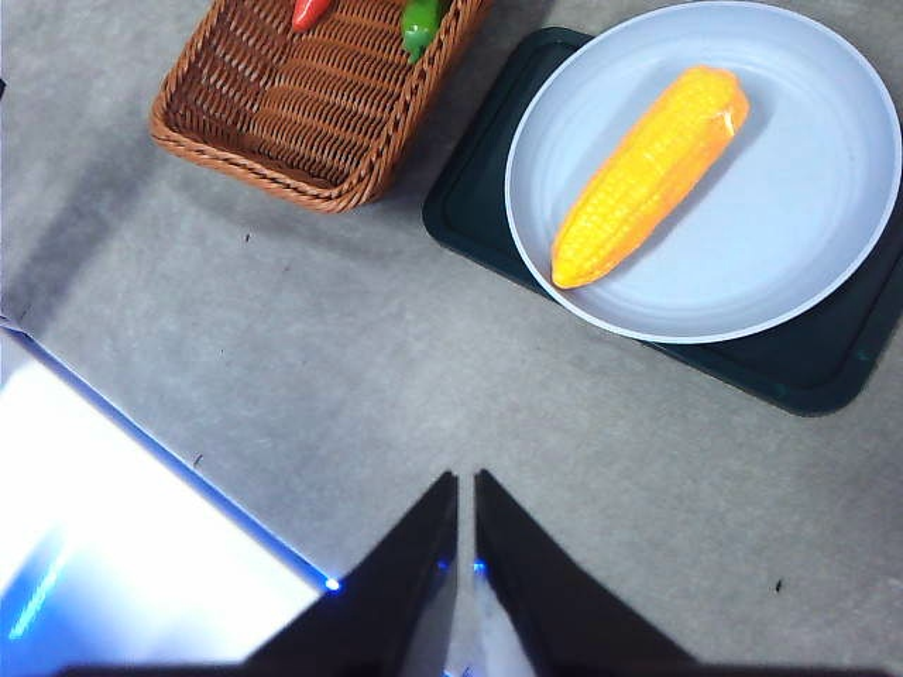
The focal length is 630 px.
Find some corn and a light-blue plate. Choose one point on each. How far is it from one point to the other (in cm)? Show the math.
Corn: pixel (649, 175), depth ≈ 32.7 cm
Light-blue plate: pixel (833, 185), depth ≈ 33.5 cm
Offset in the image plane ≈ 9.8 cm
Depth offset = 33.5 − 32.7 = 0.8 cm
Straight-line distance = √(offset in the image plane² + depth offset²) = √(9.8² + 0.8²) = 9.8 cm
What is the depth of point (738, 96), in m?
0.328
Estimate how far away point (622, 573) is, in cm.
32.4
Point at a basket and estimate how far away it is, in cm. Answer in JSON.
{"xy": [267, 134], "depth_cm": 47.0}
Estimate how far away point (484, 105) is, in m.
0.425
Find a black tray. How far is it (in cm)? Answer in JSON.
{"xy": [792, 374], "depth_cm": 32.1}
